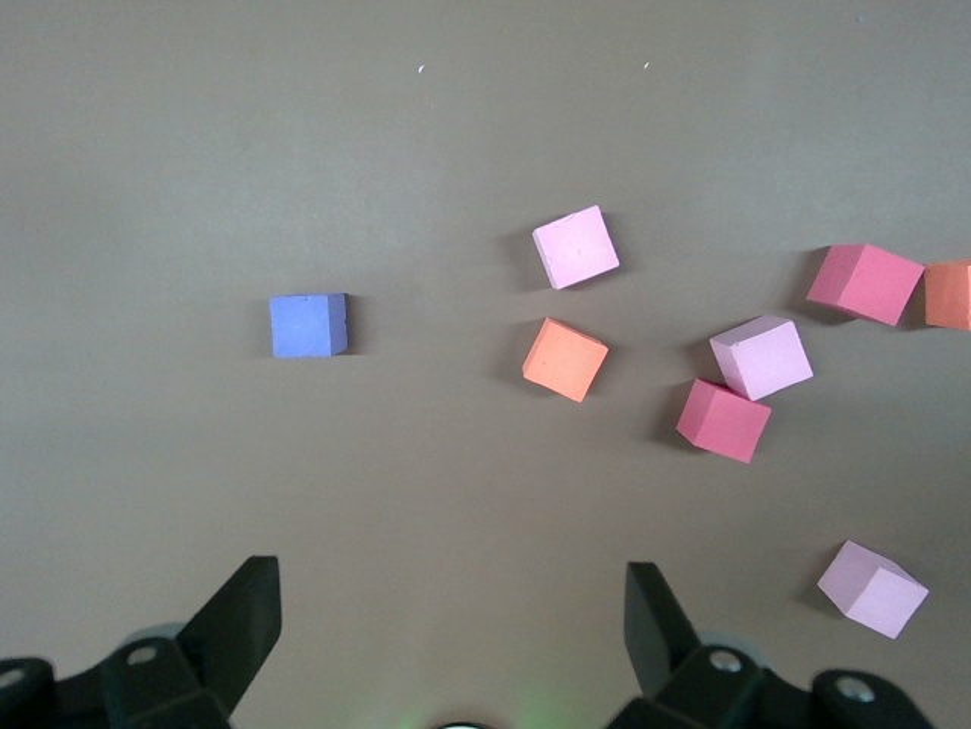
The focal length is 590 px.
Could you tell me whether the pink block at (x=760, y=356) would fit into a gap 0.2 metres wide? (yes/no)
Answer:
yes
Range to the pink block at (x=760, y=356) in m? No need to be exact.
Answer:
The distance from the camera to the pink block at (x=760, y=356) is 0.56 metres.
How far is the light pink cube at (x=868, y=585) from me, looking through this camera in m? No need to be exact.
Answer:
Seen from the camera, the light pink cube at (x=868, y=585) lies at a depth of 0.60 metres.
